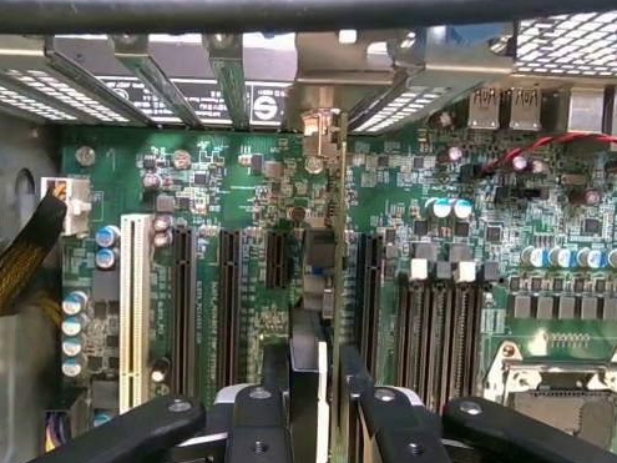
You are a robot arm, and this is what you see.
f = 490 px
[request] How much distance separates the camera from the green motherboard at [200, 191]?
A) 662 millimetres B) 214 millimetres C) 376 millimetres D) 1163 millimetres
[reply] B
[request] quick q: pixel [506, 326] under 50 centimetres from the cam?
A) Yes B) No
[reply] A
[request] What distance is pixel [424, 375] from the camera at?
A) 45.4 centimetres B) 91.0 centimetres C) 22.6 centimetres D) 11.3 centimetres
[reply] C
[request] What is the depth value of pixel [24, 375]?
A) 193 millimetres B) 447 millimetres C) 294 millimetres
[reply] A
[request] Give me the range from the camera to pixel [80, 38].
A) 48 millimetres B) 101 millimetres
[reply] B
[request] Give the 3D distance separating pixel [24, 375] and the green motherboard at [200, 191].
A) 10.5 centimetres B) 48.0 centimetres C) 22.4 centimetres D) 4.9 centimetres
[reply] A
